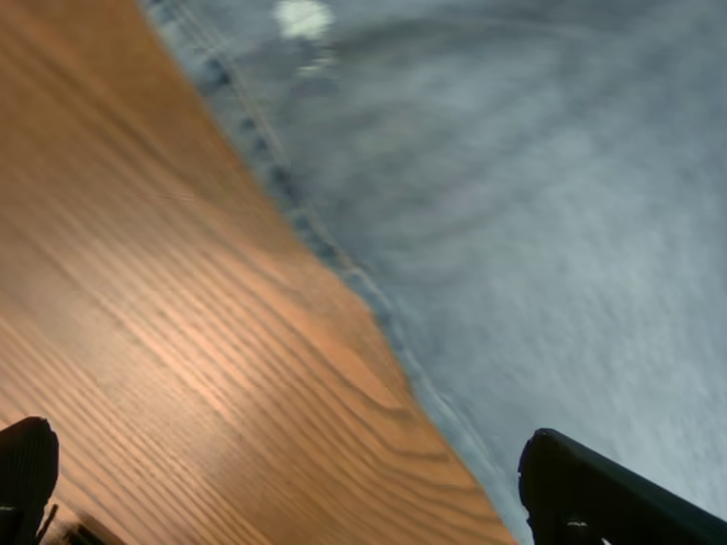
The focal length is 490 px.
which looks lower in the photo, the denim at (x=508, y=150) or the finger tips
In the photo, the finger tips appear lower than the denim at (x=508, y=150).
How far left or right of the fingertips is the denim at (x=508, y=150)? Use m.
About 0.10 m right.
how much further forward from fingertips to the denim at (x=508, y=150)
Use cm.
Roughly 15 cm ahead of the tips.
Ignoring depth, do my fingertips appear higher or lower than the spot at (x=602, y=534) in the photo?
The fingertips are higher in the photo.
